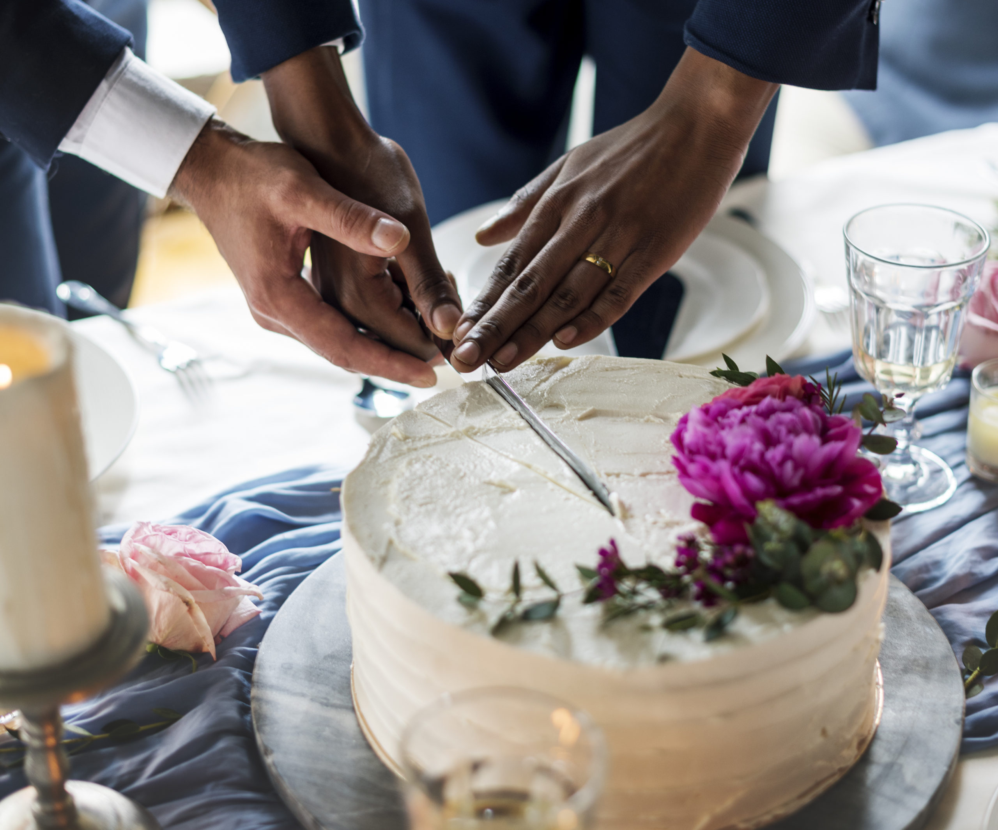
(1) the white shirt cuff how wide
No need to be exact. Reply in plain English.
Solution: It measures about 8 cm.
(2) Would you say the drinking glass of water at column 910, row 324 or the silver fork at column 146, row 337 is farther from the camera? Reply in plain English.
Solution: The more distant is the silver fork.
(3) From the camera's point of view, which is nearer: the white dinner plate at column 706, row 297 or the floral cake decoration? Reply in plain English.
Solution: The floral cake decoration is closest.
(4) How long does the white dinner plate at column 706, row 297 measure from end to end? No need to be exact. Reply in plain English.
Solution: Approximately 23 cm.
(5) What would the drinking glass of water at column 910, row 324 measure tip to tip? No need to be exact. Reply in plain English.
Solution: My estimate is 16 cm.
